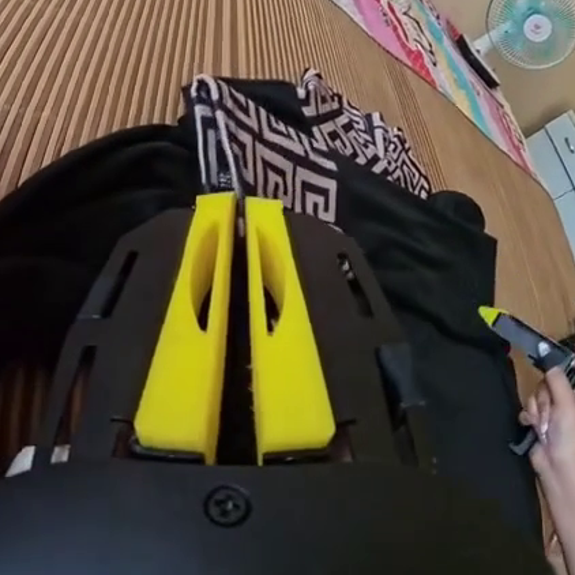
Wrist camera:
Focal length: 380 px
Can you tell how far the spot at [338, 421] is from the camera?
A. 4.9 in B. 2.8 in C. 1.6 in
B. 2.8 in

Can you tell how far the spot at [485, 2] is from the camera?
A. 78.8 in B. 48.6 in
B. 48.6 in

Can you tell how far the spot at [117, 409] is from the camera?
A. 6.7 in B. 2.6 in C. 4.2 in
B. 2.6 in

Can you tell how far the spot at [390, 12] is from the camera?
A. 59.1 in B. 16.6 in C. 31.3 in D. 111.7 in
C. 31.3 in

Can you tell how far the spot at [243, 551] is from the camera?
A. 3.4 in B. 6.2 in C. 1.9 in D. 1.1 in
C. 1.9 in

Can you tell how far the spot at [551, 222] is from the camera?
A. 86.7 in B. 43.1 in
B. 43.1 in

